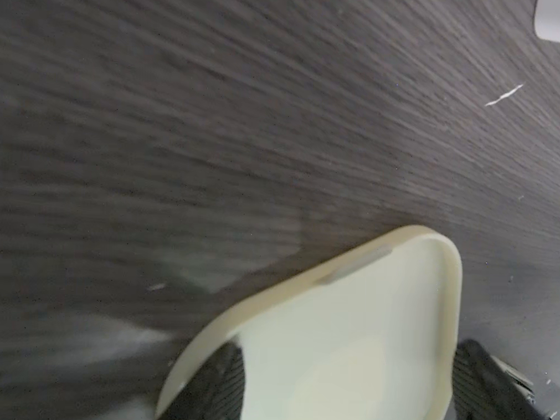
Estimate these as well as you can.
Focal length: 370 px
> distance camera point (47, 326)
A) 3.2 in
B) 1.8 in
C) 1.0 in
A) 3.2 in
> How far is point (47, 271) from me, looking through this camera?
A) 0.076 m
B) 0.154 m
A) 0.076 m
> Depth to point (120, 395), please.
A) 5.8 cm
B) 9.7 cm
B) 9.7 cm
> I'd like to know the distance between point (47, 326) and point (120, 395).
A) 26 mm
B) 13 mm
A) 26 mm
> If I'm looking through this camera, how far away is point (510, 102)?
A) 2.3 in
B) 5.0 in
B) 5.0 in
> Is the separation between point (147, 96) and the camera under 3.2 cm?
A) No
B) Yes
A) No
